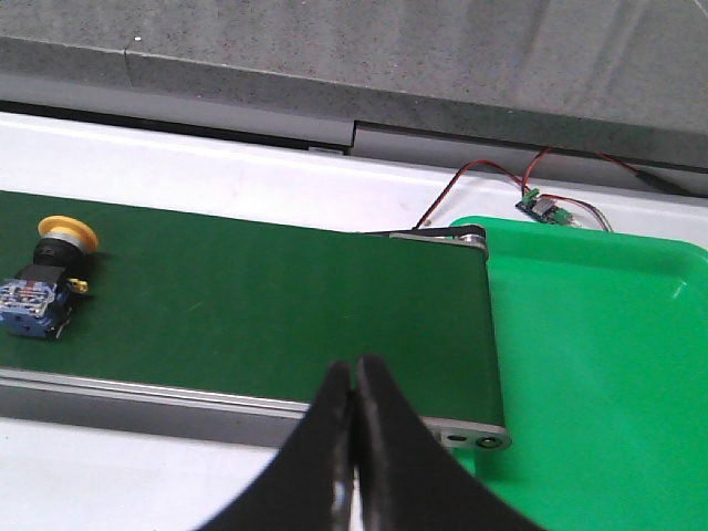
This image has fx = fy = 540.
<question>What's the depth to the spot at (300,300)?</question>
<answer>37.8 centimetres</answer>
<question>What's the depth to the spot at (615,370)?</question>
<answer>44.0 centimetres</answer>
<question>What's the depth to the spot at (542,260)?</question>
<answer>51.2 centimetres</answer>
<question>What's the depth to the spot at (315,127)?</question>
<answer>57.9 centimetres</answer>
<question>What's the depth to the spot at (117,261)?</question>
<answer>38.3 centimetres</answer>
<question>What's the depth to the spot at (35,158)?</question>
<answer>54.3 centimetres</answer>
